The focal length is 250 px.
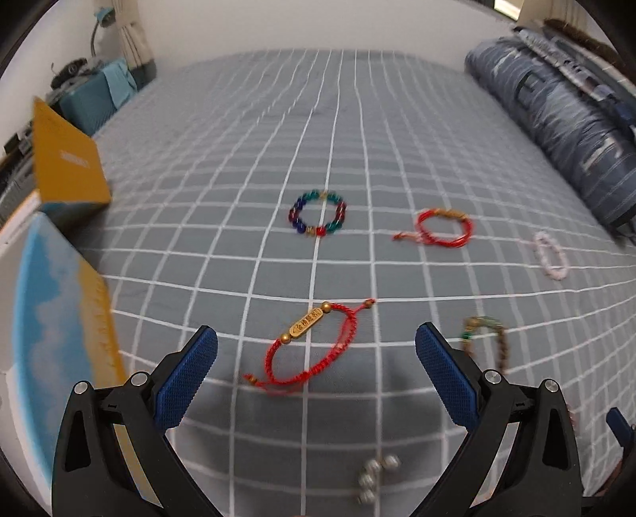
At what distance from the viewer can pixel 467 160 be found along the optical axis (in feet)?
1.118

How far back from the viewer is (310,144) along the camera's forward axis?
0.344 meters

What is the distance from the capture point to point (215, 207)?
25.7 centimetres

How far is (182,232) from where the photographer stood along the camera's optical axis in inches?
9.19

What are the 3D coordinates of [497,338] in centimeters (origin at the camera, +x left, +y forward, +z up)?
(-15.5, 16.1, -6.6)

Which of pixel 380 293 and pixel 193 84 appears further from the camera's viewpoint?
pixel 193 84

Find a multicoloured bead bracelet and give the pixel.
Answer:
(318, 213)

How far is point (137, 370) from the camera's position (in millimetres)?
149

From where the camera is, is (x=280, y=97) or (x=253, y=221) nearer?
(x=253, y=221)

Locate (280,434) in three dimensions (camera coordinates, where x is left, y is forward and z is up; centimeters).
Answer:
(2.4, 13.1, -11.4)

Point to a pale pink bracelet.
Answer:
[551,255]

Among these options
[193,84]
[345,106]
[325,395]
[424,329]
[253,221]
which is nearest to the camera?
[424,329]

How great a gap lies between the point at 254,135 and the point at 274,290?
307 millimetres

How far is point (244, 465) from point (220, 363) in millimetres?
79

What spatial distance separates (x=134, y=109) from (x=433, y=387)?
104.2 cm

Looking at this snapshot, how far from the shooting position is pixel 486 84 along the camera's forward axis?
1.905 feet

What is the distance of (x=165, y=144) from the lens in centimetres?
38.2

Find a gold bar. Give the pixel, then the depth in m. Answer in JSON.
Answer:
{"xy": [307, 323], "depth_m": 0.172}

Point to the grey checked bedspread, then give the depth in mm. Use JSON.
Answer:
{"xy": [358, 131], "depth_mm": 375}

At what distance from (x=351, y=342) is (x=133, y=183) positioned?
15.79 inches

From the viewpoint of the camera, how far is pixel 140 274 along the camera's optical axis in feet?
0.656

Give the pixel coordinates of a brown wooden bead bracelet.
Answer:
[487,344]
